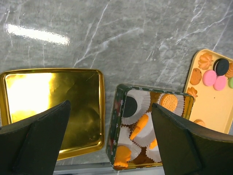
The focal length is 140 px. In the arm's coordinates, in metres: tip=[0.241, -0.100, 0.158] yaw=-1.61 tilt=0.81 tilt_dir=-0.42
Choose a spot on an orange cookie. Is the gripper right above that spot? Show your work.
Orange cookie: pixel (139, 126)
Going straight down, the gripper lands at: (86, 87)
Gap right in the picture: about 0.103 m
Gap up in the picture: about -0.082 m
Picture right, in the arm's axes = (cos(yaw), sin(yaw)) = (cos(-1.61), sin(-1.61)) = (-0.039, -0.999)
Picture up, in the arm's axes = (-sin(yaw), cos(yaw)) = (0.999, -0.039)
Move = gap right * picture right + gap up * picture up = 0.103 * (-0.039, -0.999) + (-0.082) * (0.999, -0.039) = (-0.086, -0.100) m
Goal = tip + move = (0.241, -0.100) + (-0.086, -0.100) = (0.155, -0.200) m
Distance to move = sqrt((-0.086)^2 + (-0.100)^2) = 0.132 m
Lined up (within 0.02 m)? 0.132 >= 0.02, so no
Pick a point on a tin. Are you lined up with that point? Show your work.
Tin: pixel (112, 127)
Going straight down, the gripper lands at: (86, 87)
Gap right in the picture: about 0.048 m
Gap up in the picture: about -0.084 m
Picture right, in the arm's axes = (cos(yaw), sin(yaw)) = (cos(-1.61), sin(-1.61)) = (-0.039, -0.999)
Picture up, in the arm's axes = (-sin(yaw), cos(yaw)) = (0.999, -0.039)
Move = gap right * picture right + gap up * picture up = 0.048 * (-0.039, -0.999) + (-0.084) * (0.999, -0.039) = (-0.086, -0.045) m
Goal = tip + move = (0.241, -0.100) + (-0.086, -0.045) = (0.155, -0.145) m
Distance to move = sqrt((-0.086)^2 + (-0.045)^2) = 0.097 m
Lined up (within 0.02 m)? 0.097 >= 0.02, so no
